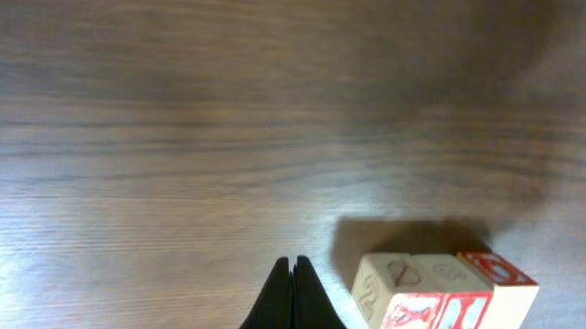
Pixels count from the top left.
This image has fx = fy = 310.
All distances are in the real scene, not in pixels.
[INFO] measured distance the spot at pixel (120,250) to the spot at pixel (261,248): 6.1 cm.
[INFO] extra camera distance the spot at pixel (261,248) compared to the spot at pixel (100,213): 2.3 cm.
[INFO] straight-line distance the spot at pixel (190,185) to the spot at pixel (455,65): 12.8 cm.
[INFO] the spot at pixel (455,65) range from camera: 13.8 cm.
